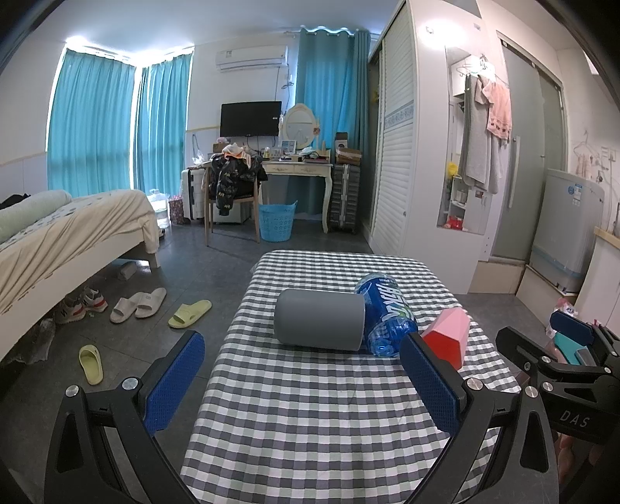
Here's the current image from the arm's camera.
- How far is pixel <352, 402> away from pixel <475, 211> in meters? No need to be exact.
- Estimated: 1.5 metres.
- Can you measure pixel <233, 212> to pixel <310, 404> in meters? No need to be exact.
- Estimated: 2.5 metres.
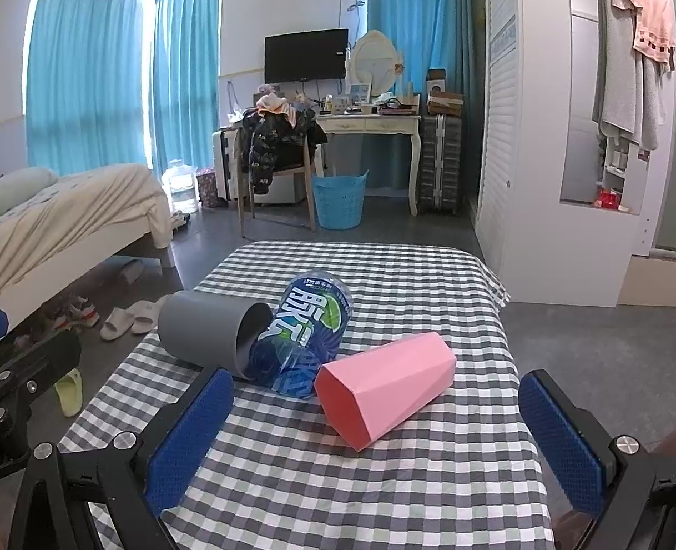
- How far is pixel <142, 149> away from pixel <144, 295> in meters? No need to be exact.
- Estimated: 2.5 metres.
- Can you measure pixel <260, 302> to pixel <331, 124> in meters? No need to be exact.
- Estimated: 2.2 metres.
